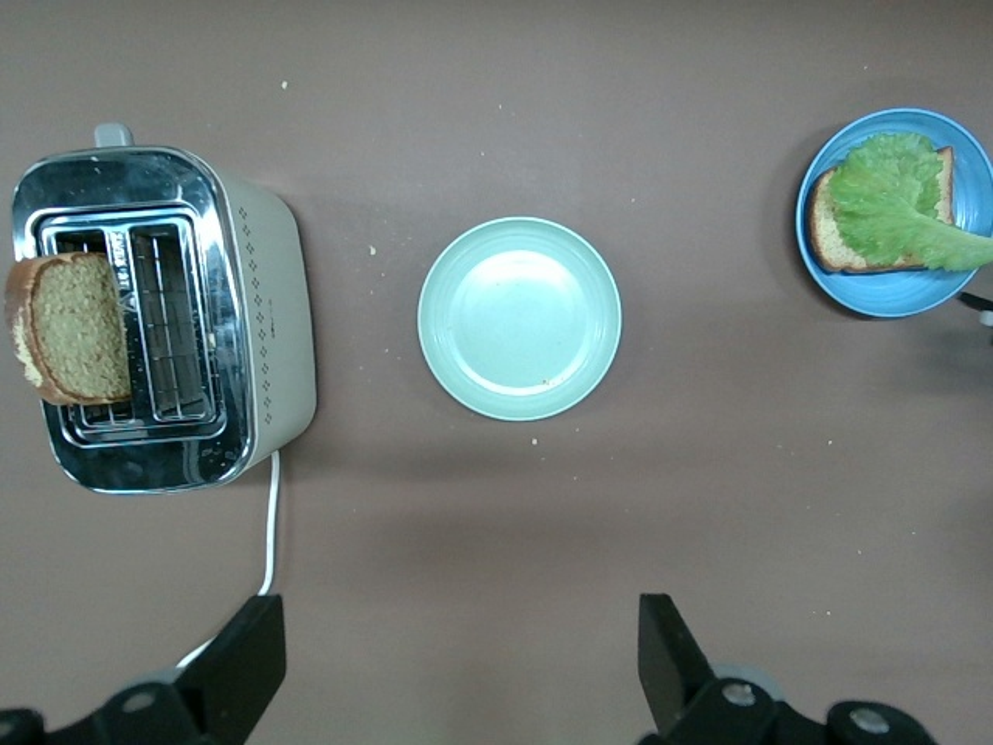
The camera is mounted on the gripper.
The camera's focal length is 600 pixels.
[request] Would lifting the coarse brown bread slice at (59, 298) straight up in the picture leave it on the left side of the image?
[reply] yes
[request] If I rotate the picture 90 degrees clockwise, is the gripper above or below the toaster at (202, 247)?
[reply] below
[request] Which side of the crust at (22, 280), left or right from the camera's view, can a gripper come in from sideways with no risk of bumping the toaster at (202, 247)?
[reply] left
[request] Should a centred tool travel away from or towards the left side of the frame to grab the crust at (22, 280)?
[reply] towards
